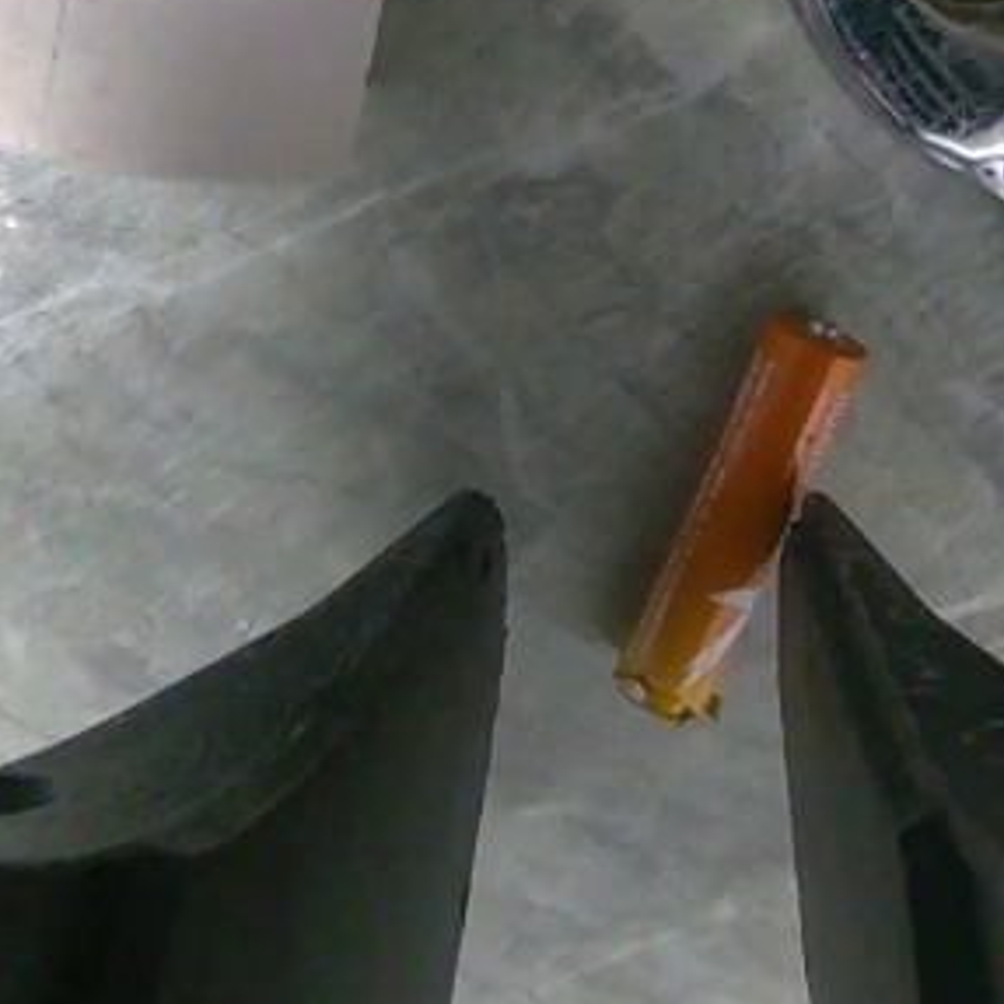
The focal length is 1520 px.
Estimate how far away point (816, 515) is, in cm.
13.9
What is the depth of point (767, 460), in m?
0.147
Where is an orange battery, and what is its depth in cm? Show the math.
Pixel: (802, 372)
Edges: (656, 710), (825, 322)
Size in the image = sqrt((825 - 656)^2 + (710 - 322)^2) = 423 px
Real size ≈ 4.4 cm
Distance = focal length * real size / size in the image = 1520 * 4.4 / 423 = 15.8 cm
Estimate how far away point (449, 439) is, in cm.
14.8
